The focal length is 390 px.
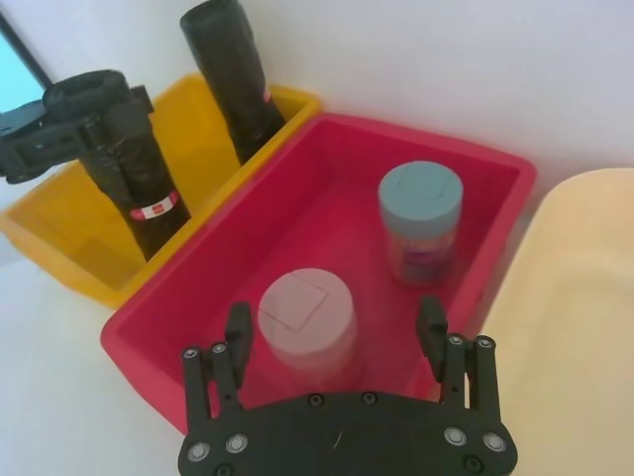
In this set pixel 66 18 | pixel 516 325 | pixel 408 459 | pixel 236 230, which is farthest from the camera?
pixel 66 18

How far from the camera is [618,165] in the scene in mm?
249

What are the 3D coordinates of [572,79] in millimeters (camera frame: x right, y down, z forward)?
(152, -95, 231)

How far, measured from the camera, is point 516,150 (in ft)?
0.928

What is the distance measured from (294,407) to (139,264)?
0.939ft

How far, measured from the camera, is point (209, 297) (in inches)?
11.40

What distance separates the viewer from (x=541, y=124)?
26.0 centimetres

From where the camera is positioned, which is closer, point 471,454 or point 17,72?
point 471,454

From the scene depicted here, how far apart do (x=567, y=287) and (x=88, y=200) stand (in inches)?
16.06

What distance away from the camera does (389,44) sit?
0.925 feet

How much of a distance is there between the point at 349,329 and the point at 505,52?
0.197m

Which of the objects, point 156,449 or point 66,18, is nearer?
point 156,449

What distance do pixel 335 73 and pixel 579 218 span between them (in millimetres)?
215

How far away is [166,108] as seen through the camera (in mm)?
412

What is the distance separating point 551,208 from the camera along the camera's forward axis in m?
0.229

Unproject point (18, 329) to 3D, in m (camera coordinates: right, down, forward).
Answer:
(-0.261, 0.079, 0.334)

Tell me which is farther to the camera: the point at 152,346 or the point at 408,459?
the point at 152,346

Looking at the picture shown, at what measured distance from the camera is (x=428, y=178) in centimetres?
23.9

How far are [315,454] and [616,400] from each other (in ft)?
0.712

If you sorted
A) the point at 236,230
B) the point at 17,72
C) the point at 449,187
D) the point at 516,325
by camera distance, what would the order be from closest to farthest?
the point at 449,187 < the point at 516,325 < the point at 236,230 < the point at 17,72

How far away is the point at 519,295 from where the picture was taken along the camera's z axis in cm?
25.8

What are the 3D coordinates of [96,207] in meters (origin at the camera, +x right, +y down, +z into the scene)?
(-0.215, -0.029, 0.374)

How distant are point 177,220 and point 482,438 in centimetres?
25.7
